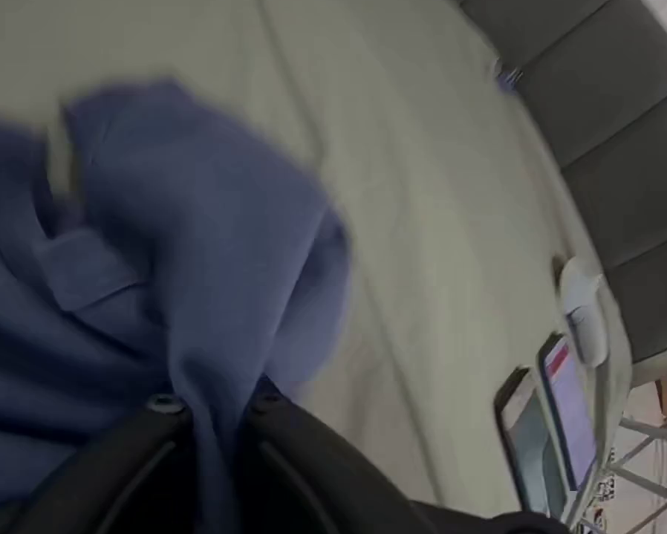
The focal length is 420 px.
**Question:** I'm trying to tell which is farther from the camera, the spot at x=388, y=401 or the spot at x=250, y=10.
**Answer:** Between the spot at x=388, y=401 and the spot at x=250, y=10, the one lying at greater depth is the spot at x=250, y=10.

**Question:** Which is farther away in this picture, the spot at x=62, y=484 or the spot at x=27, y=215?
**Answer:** Of the spot at x=62, y=484 and the spot at x=27, y=215, the one sitting further away is the spot at x=27, y=215.

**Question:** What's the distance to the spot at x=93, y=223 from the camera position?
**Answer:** The estimated depth of the spot at x=93, y=223 from the camera is 13.2 centimetres.

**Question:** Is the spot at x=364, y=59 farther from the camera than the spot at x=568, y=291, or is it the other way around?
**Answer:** Of the spot at x=364, y=59 and the spot at x=568, y=291, the camera is farther from the spot at x=568, y=291.

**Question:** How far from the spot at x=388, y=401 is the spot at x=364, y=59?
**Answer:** From the spot at x=364, y=59 to the spot at x=388, y=401 it is 28.1 centimetres.

